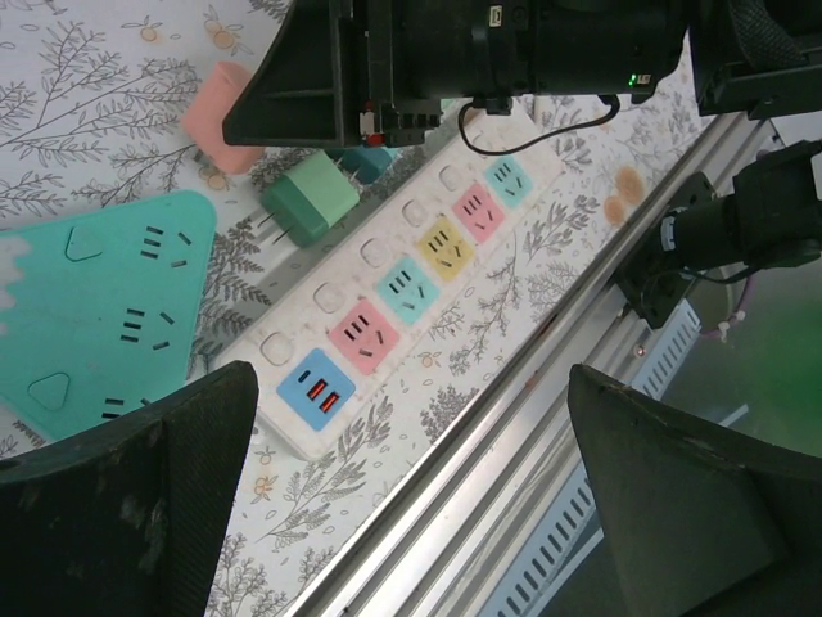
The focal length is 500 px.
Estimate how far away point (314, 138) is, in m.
0.241
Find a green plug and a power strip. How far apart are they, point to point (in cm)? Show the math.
Green plug: pixel (308, 199), depth ≈ 29.6 cm
Power strip: pixel (398, 289), depth ≈ 31.2 cm
Difference in the image plane ≈ 7.4 cm
Depth difference = 31.2 - 29.6 = 1.6 cm
Straight-line distance = √(difference in the image plane² + depth difference²) = √(7.4² + 1.6²) = 7.6 cm
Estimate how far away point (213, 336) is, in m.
0.284
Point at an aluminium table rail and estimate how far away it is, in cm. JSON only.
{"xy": [514, 424], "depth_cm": 37.7}
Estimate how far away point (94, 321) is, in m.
0.227
